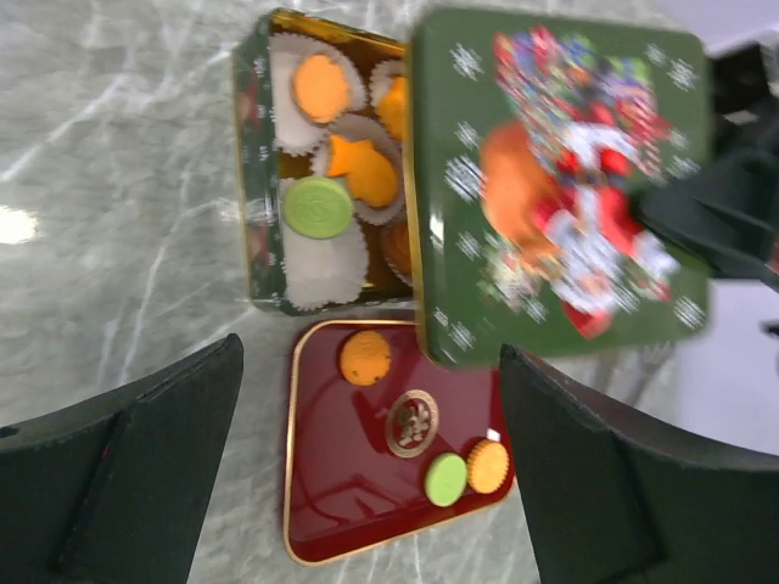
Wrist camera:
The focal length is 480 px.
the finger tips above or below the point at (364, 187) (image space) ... Below
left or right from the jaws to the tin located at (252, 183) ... Left
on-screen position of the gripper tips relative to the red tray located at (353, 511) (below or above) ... Above
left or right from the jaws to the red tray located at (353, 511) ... Left
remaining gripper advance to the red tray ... 0.8in
